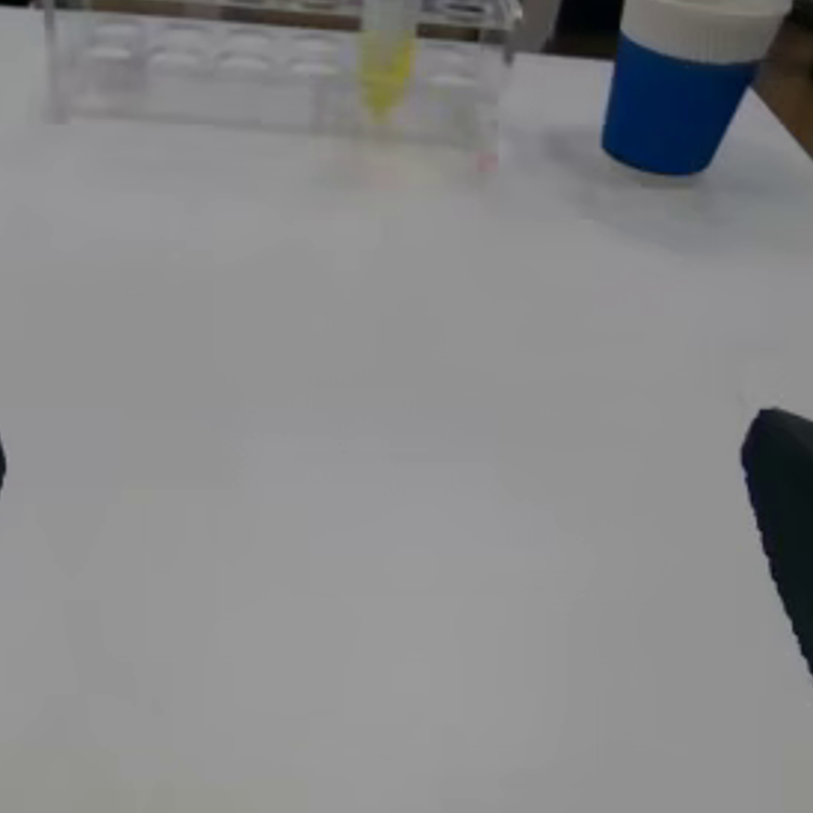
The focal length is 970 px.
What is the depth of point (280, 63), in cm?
51.9
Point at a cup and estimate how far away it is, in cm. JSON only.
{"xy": [701, 22], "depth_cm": 44.1}
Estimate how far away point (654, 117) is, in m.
0.482
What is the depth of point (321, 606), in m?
0.280
